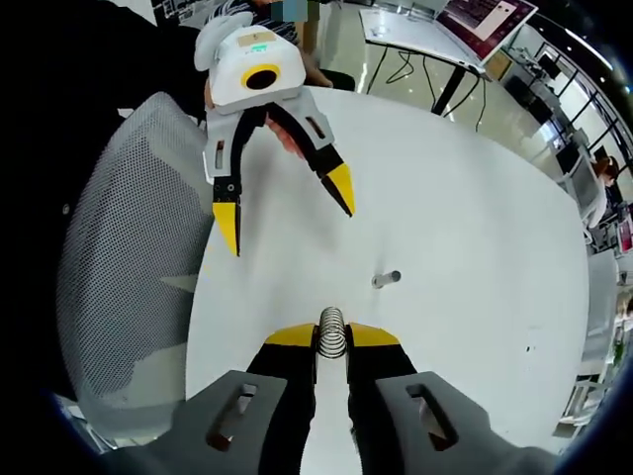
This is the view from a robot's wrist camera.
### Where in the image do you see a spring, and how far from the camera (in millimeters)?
(333, 332), 111 mm

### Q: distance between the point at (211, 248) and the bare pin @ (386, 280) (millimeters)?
221 mm

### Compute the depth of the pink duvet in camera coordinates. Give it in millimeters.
I don't see any pink duvet in this image.

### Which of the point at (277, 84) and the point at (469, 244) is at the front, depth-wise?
the point at (277, 84)

